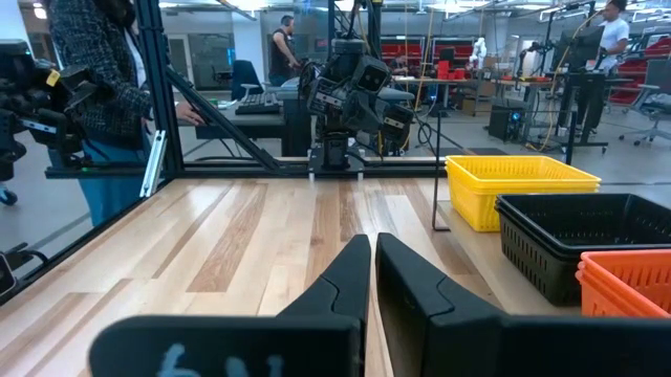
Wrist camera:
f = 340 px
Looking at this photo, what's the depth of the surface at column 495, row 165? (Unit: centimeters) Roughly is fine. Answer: It's about 64 centimeters away.
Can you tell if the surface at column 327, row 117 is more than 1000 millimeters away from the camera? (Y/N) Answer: N
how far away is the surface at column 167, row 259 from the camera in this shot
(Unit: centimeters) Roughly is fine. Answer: 47 centimeters.
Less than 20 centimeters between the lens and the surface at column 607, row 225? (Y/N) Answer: N
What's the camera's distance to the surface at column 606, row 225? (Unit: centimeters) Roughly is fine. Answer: The surface at column 606, row 225 sits about 45 centimeters away.
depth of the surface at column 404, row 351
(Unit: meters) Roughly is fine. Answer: That's 0.08 meters.
